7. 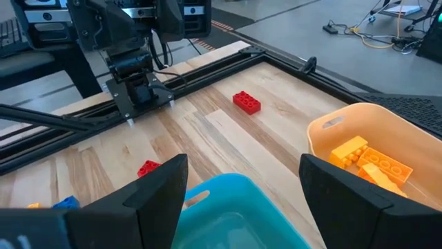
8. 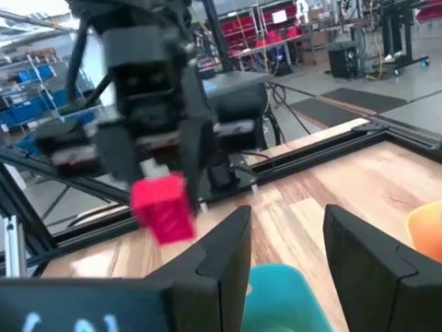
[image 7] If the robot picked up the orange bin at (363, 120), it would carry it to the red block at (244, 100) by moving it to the left in the frame.
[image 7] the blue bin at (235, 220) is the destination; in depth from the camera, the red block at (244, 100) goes closer
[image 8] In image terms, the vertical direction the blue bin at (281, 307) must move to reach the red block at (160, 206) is up.
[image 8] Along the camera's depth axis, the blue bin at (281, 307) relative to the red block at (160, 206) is farther.
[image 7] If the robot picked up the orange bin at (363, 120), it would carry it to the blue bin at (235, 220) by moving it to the left in the frame.
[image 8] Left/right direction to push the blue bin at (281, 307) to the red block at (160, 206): left.
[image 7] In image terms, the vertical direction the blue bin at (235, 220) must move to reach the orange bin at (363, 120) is up.
